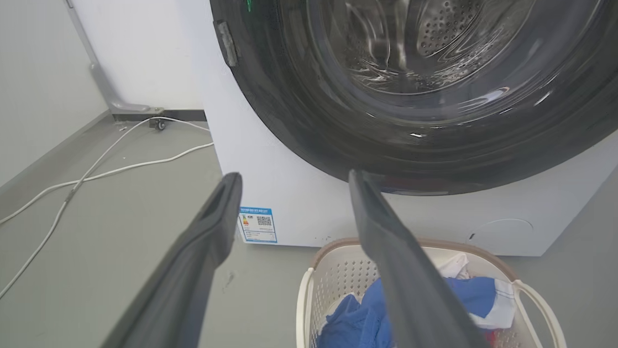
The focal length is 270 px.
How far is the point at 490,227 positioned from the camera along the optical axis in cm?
48.3

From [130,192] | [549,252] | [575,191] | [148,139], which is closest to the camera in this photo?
[575,191]

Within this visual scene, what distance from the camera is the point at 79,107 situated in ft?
2.979

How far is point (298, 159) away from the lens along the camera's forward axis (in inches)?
16.48

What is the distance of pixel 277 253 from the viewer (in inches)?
23.48

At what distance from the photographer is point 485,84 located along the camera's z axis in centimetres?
35.2

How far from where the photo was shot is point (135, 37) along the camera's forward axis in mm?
869

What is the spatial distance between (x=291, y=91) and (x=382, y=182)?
178 mm

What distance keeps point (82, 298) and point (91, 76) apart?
799mm

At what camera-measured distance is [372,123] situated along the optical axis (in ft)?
1.170

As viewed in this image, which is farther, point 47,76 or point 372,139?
point 47,76

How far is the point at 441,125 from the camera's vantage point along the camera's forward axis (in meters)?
0.358

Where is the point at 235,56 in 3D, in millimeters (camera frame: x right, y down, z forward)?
(-82, -129, 291)

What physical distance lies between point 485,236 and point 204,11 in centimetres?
57.3

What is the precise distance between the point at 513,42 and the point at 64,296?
2.944 ft

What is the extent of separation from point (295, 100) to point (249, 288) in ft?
1.291

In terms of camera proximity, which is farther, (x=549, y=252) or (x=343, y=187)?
(x=549, y=252)

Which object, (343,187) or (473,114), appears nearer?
(473,114)

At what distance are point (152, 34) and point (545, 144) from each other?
1059 mm

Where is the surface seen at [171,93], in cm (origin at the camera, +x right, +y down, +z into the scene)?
(-52.9, -30.6, 101.3)

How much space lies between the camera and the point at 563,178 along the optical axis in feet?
1.308

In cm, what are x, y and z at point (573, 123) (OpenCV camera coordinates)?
(30.6, -5.8, 30.0)

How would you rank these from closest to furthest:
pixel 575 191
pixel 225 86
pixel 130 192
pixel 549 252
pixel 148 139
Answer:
pixel 225 86, pixel 575 191, pixel 549 252, pixel 130 192, pixel 148 139
